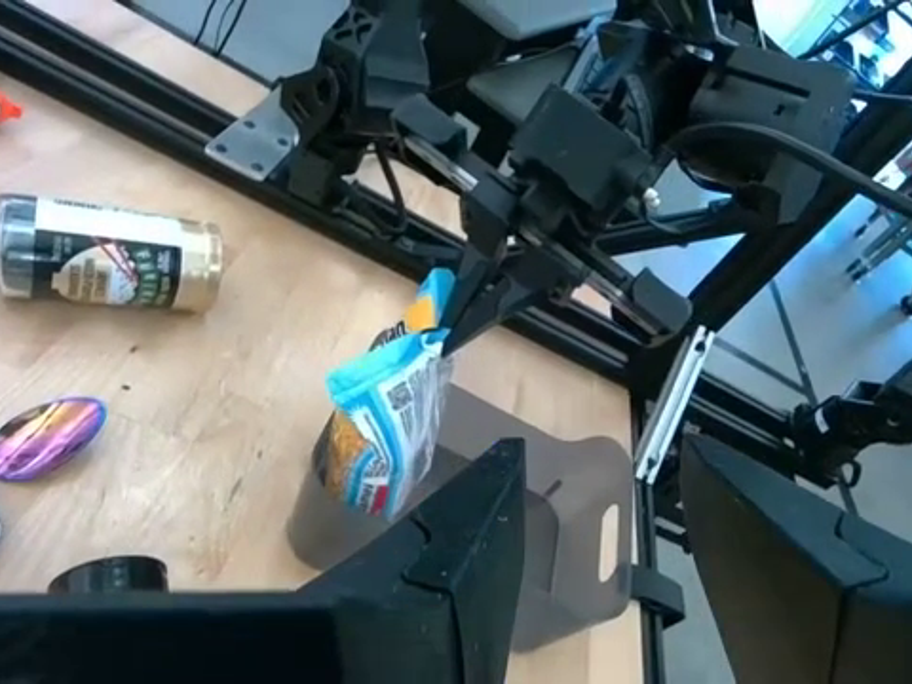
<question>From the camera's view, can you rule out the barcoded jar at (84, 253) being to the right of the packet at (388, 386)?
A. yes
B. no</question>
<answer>A.</answer>
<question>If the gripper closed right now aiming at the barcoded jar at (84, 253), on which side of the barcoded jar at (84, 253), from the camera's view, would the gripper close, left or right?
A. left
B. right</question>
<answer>B.</answer>
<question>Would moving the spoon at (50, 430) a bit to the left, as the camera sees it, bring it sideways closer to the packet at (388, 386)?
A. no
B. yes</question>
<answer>A.</answer>
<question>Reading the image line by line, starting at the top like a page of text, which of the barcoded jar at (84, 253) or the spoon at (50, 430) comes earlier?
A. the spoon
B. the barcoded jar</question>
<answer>B.</answer>
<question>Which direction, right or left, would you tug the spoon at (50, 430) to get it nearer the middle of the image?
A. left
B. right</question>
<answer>B.</answer>
